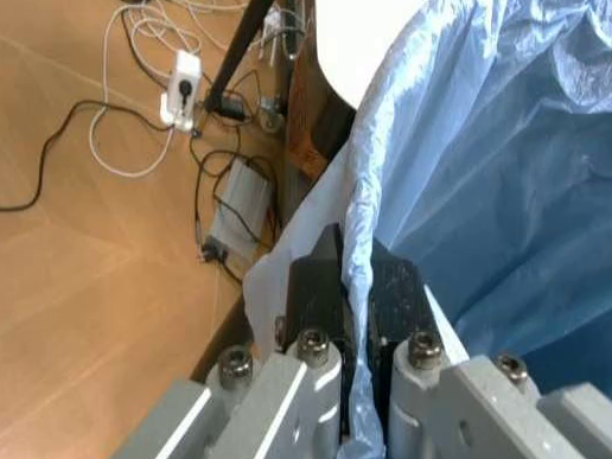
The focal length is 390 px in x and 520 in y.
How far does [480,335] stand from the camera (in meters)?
0.24

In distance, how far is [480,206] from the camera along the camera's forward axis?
0.670ft

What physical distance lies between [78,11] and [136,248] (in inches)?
25.43

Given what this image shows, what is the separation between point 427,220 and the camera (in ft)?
0.68

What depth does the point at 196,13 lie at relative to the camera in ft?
4.87

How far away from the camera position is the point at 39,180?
2.998 ft

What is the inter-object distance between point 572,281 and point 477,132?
3.61 inches

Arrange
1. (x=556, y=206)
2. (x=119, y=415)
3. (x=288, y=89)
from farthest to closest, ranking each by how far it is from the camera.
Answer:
(x=288, y=89), (x=119, y=415), (x=556, y=206)

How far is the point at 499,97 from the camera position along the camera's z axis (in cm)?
16.7

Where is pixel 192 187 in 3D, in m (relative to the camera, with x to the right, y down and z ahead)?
(-0.328, -0.089, 1.130)

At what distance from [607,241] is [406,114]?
0.454 ft

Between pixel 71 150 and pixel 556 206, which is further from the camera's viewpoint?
pixel 71 150

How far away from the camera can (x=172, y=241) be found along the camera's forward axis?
1.02 m

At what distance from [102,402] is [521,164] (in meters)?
0.83

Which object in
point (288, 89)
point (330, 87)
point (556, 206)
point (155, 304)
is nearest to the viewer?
point (556, 206)

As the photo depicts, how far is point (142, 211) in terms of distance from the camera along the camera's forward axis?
1014 millimetres

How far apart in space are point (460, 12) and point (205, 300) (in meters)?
0.93

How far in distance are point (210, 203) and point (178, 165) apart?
0.12 metres

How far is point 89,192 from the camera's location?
3.158 feet

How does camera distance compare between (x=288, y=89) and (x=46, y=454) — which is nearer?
(x=46, y=454)

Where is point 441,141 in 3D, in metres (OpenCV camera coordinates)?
(0.059, -0.028, 0.165)

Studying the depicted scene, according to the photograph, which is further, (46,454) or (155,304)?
(155,304)

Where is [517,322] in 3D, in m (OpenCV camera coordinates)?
(0.128, 0.042, 0.227)
